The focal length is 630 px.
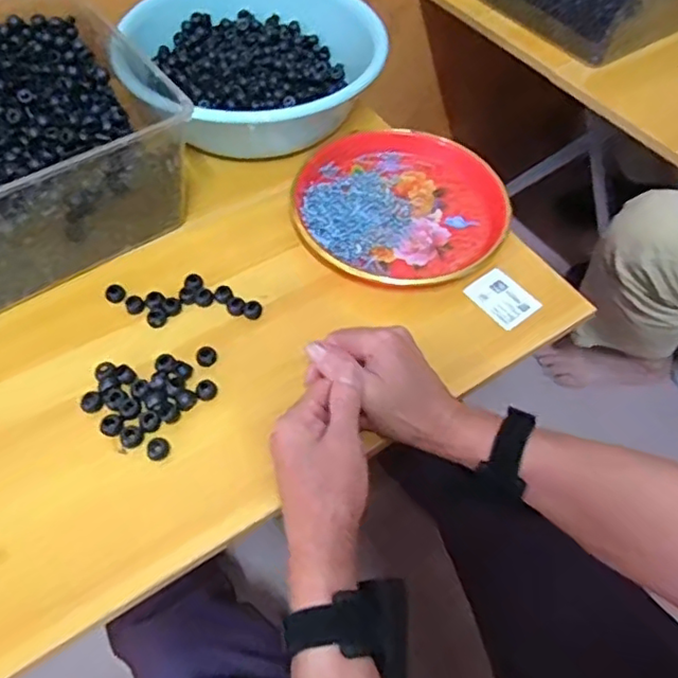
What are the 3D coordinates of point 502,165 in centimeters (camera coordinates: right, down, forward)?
(42.4, -45.5, 160.5)

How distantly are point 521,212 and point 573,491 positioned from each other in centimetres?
93.0

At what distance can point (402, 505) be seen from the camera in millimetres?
800

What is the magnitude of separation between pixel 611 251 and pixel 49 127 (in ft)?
2.12

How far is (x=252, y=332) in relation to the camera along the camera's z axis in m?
0.57

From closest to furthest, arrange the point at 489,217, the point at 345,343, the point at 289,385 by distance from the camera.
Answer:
the point at 345,343, the point at 289,385, the point at 489,217

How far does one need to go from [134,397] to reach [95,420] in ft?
0.11

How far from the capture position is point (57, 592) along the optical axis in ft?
1.50

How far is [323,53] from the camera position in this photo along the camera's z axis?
764 millimetres

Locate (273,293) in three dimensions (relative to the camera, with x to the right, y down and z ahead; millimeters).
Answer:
(-62, -45, 591)

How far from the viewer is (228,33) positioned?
0.74 metres

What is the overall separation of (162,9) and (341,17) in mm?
215

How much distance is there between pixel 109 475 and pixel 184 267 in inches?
9.95

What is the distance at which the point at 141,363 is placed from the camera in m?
0.54

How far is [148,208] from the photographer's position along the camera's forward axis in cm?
59.0

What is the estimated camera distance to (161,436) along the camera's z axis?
50.8 centimetres

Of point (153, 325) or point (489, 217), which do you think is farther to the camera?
point (489, 217)

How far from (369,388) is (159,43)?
52.2 centimetres

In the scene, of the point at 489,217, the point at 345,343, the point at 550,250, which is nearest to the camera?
the point at 345,343

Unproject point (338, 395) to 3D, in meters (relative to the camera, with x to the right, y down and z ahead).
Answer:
(-0.001, 0.038, 0.457)

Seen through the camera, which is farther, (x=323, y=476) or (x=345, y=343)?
(x=345, y=343)

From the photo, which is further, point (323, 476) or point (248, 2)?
point (248, 2)

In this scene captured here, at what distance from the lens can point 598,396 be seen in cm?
107.9
